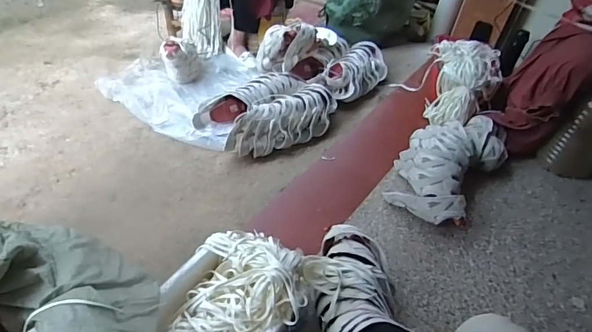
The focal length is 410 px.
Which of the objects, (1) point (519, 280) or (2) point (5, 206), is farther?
(2) point (5, 206)

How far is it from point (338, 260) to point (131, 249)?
0.584 m

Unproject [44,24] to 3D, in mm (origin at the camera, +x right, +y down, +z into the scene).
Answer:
(-1386, -781, 2248)

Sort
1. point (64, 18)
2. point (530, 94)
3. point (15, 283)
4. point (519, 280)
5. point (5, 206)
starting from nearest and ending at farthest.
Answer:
point (15, 283), point (519, 280), point (5, 206), point (530, 94), point (64, 18)

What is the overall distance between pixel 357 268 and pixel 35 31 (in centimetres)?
217.1

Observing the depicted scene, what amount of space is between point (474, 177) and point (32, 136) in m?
1.601

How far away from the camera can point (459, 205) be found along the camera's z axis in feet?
3.795

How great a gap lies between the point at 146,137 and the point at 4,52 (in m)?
1.074

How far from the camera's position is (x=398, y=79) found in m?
2.033

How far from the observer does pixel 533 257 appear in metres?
1.204

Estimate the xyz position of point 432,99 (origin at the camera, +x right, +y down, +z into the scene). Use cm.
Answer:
(56.2, -27.2, 167.1)

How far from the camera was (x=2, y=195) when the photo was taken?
1.305m

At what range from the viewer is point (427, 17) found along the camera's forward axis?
232.3cm

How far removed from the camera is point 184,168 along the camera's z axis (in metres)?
1.417

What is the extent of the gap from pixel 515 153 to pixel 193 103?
1.262m

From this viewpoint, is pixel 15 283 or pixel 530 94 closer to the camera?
pixel 15 283

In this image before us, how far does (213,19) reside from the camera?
1.924 meters

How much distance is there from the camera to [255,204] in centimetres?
124.9

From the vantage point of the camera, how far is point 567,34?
147.5cm

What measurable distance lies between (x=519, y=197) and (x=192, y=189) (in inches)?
42.49

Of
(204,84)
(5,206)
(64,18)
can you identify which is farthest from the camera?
(64,18)

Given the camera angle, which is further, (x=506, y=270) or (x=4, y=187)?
(x=4, y=187)

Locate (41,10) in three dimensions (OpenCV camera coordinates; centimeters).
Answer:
(-149.4, -91.8, 239.6)
